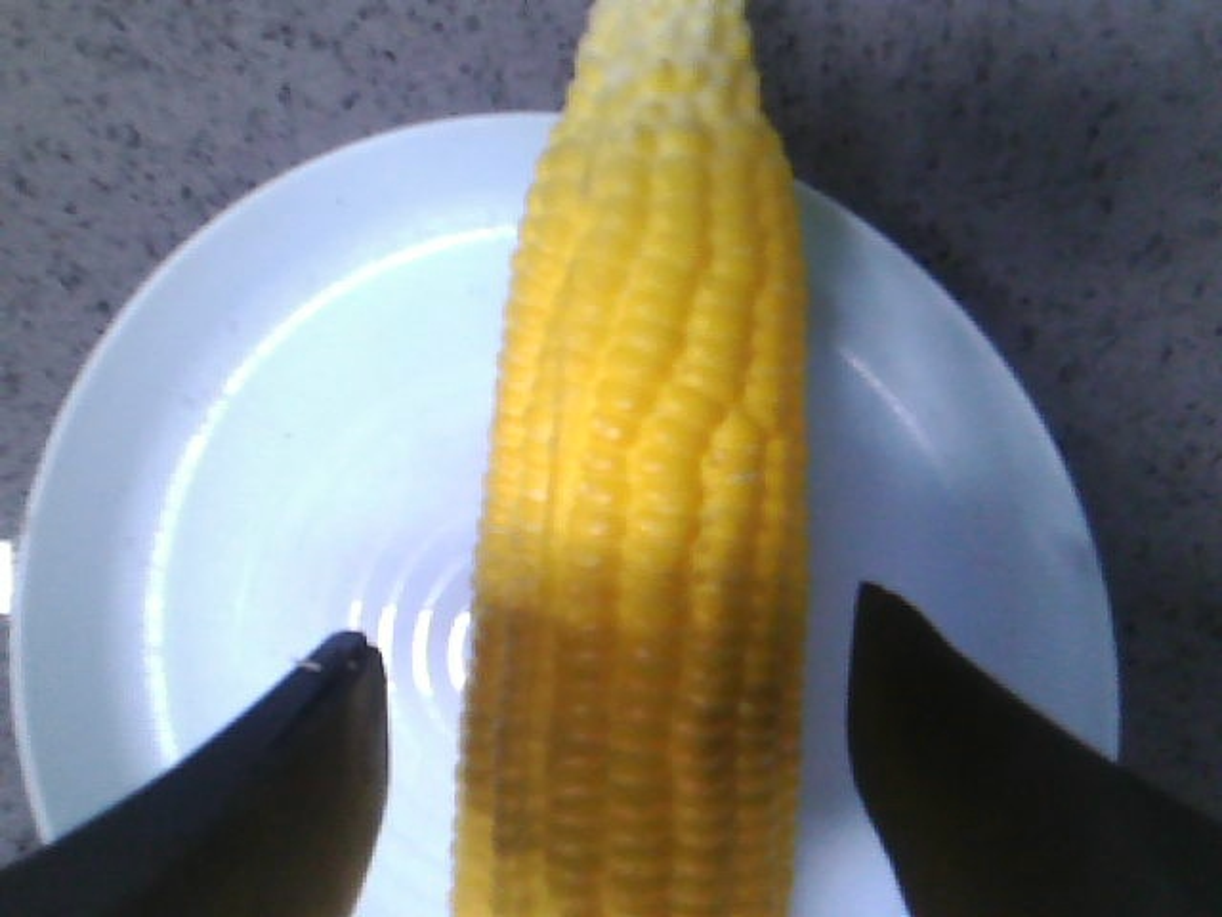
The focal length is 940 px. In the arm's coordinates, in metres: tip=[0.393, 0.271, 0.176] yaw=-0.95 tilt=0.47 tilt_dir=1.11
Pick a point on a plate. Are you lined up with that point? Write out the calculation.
Plate: pixel (256, 488)
Going straight down, the gripper lands at: (632, 690)
Gap right in the picture ≈ -0.082 m
Gap up in the picture ≈ 0.027 m
Picture right, in the arm's axes = (cos(yaw), sin(yaw)) = (cos(-0.95), sin(-0.95)) = (0.582, -0.813)
Picture up, in the arm's axes = (-sin(yaw), cos(yaw)) = (0.813, 0.582)
Move = gap right · picture right + gap up · picture up = -0.082 · (0.582, -0.813) + 0.027 · (0.813, 0.582) = (-0.026, 0.082) m
Target = tip + move = (0.393, 0.271) + (-0.026, 0.082) = (0.367, 0.353) m
Distance to move = √((-0.026)² + 0.082²) = 0.086 m
Lined up (within 0.02 m)? 0.086 ≥ 0.02, so no
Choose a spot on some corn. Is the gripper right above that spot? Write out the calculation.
Corn: pixel (631, 765)
Going straight down, the gripper lands at: (632, 690)
Gap right in the picture ≈ -0.001 m
Gap up in the picture ≈ -0.009 m
Picture right, in the arm's axes = (cos(yaw), sin(yaw)) = (cos(-0.95), sin(-0.95)) = (0.582, -0.813)
Picture up, in the arm's axes = (-sin(yaw), cos(yaw)) = (0.813, 0.582)
Move = gap right · picture right + gap up · picture up = -0.001 · (0.582, -0.813) + (-0.009) · (0.813, 0.582) = (-0.008, -0.004) m
Target = tip + move = (0.393, 0.271) + (-0.008, -0.004) = (0.385, 0.267) m
Distance to move = √((-0.008)² + (-0.004)²) = 0.009 m
Lined up (within 0.02 m)? 0.009 < 0.02, so yes
